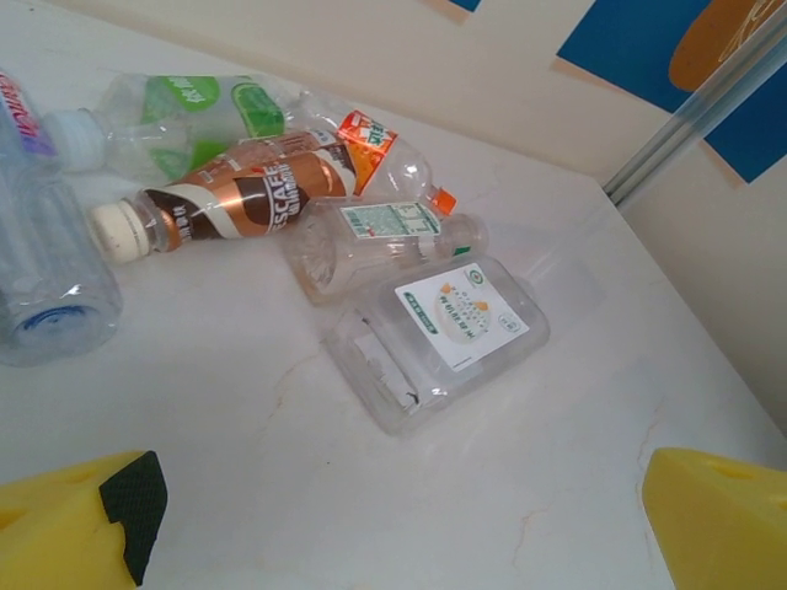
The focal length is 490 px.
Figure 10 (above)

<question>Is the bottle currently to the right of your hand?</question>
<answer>No.</answer>
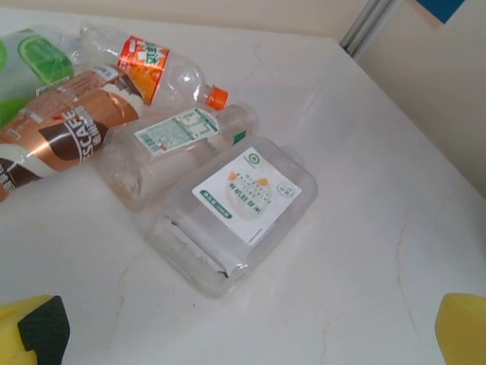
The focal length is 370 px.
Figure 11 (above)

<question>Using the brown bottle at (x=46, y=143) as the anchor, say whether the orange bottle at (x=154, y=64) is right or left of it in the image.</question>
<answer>right</answer>
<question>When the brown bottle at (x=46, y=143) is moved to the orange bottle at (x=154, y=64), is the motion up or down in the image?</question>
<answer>up</answer>
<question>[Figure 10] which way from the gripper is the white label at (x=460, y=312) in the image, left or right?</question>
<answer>right</answer>
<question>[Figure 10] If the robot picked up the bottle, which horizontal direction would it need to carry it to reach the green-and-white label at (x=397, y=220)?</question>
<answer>right</answer>
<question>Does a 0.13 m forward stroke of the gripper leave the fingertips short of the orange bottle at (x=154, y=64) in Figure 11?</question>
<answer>Yes.</answer>
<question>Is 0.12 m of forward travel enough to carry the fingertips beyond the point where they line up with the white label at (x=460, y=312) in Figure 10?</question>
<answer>No.</answer>
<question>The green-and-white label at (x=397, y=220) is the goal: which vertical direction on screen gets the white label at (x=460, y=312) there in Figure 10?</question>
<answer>up</answer>
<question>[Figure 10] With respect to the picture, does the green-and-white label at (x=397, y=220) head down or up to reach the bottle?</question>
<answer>up</answer>
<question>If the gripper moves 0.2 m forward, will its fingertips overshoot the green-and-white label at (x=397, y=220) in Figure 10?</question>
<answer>No.</answer>
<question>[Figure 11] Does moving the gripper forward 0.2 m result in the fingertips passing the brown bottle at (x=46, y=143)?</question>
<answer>Yes.</answer>
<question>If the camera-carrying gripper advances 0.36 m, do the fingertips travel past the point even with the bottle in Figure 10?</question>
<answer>Yes.</answer>
